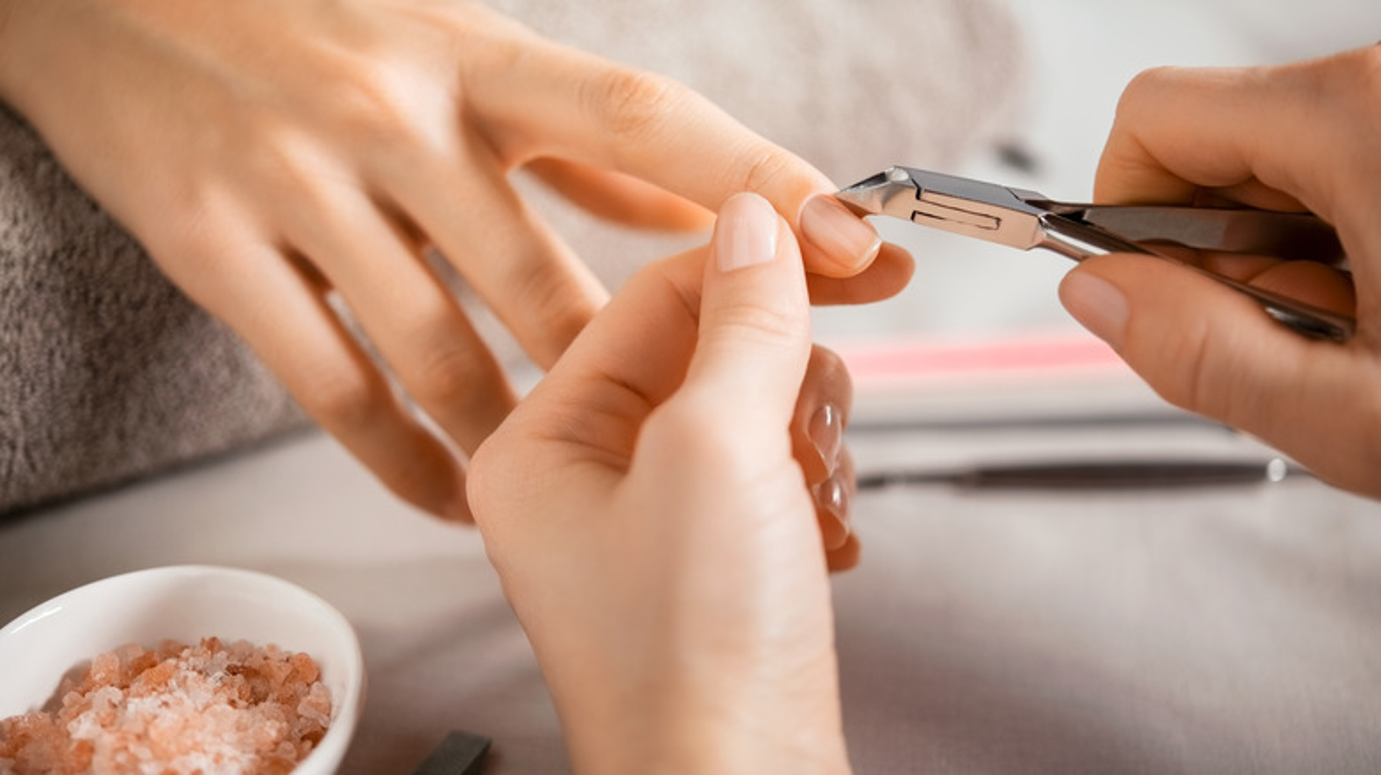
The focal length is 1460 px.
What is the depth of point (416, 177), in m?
0.28
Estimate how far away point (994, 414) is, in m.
0.34
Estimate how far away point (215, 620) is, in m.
0.24
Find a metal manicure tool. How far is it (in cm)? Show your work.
Location: (1109, 230)
Edge pixels: (840, 191), (1342, 266)
Size in pixels = √((1342 − 840)² + (266 − 191)²) = 508 px
Real size ≈ 8.4 cm
Distance from the camera = focal length × real size ÷ size in pixels = 1460 × 8.4 ÷ 508 = 24.1 cm
